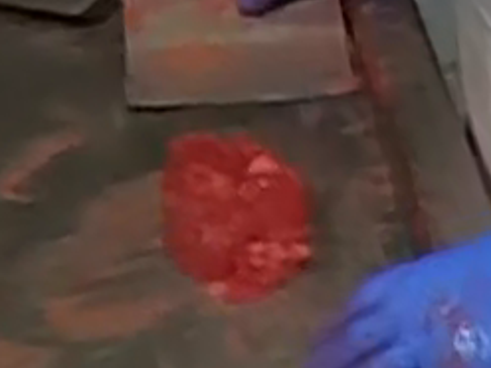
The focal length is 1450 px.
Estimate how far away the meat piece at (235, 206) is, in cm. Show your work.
Edge pixels: (235, 132), (235, 300)
Real size: about 9.1 cm
Apparent size = 300 - 132 = 168 px
Depth = focal length * real size / apparent size = 1450 * 9.1 / 168 = 78.5 cm
